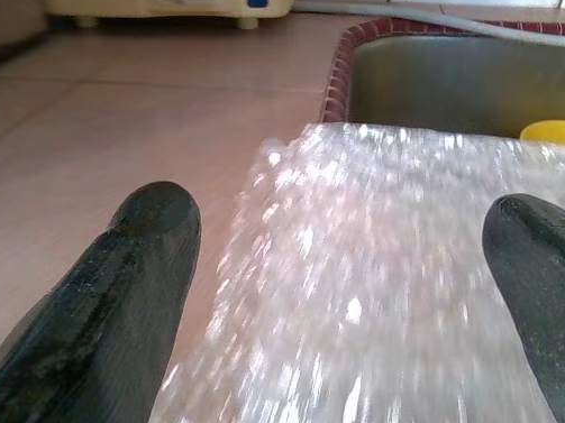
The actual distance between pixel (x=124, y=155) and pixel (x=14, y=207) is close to 5.7 cm.
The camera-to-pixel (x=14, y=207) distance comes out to 21.6 cm.
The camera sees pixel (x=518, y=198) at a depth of 9.4 cm.
